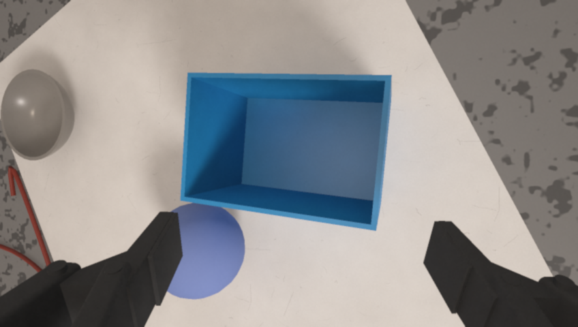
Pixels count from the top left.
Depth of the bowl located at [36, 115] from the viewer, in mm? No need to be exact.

312mm

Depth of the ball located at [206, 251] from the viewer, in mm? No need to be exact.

199mm

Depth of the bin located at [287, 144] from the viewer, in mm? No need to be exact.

237mm

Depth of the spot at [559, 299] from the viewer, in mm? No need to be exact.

86mm

